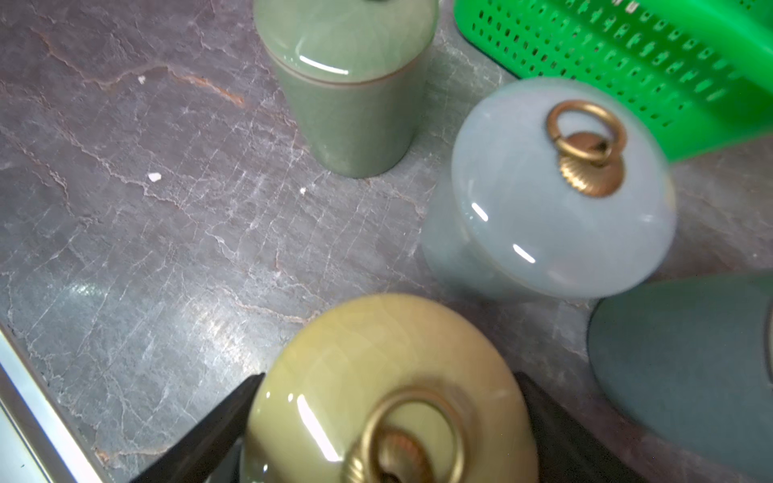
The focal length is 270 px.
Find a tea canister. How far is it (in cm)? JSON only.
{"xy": [551, 213], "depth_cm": 8.6}
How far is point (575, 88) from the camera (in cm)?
9.8
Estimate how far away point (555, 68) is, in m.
0.18
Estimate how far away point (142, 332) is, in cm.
16.1
